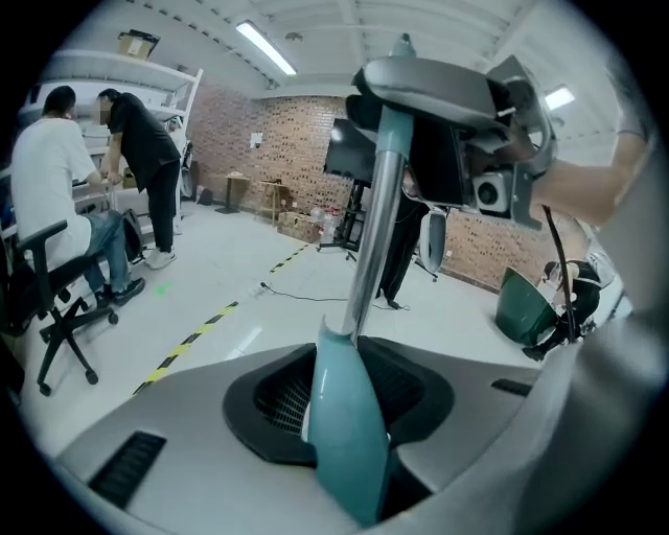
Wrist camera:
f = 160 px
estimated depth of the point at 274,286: 117 centimeters
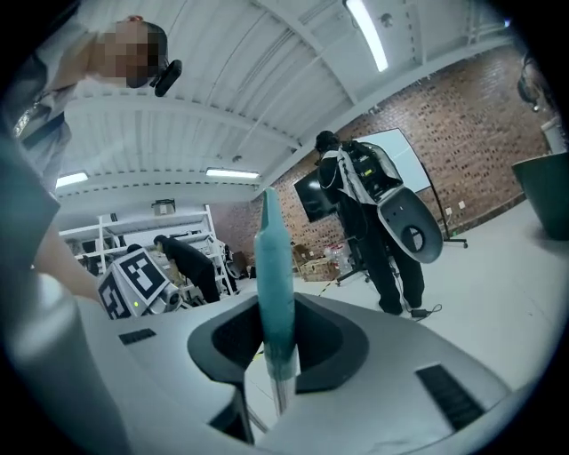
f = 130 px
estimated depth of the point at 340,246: 209 centimeters
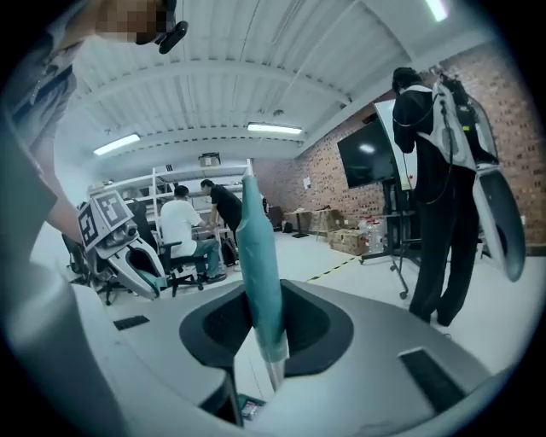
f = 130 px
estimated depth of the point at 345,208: 247 centimeters
